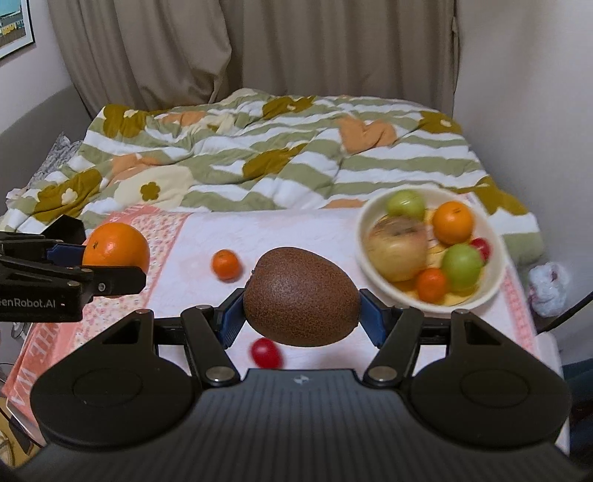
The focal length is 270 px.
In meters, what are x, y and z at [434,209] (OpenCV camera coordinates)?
(0.195, -0.027, 0.369)

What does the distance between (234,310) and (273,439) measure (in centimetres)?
8.1

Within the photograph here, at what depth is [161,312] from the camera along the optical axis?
0.297 metres

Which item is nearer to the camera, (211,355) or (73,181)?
(211,355)

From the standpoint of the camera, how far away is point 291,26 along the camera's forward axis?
1.075 meters

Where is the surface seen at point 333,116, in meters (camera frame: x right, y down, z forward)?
(0.127, -0.420, 0.987)

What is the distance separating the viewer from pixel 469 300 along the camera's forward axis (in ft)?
0.833

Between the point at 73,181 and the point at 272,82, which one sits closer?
the point at 73,181

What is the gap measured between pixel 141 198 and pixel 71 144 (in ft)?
2.889

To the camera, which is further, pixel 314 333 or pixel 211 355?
pixel 314 333

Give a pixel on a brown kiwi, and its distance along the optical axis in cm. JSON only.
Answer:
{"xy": [301, 297], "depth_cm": 11.6}

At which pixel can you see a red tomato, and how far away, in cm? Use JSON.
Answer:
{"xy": [265, 353], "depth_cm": 23.8}

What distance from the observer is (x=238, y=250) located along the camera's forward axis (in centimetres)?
35.9

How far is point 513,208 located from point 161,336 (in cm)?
65.5

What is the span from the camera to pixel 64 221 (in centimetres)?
60.0

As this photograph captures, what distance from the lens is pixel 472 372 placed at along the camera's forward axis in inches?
1.97

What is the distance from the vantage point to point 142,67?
1089 millimetres

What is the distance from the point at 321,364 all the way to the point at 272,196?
0.470 m

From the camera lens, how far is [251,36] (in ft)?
3.570
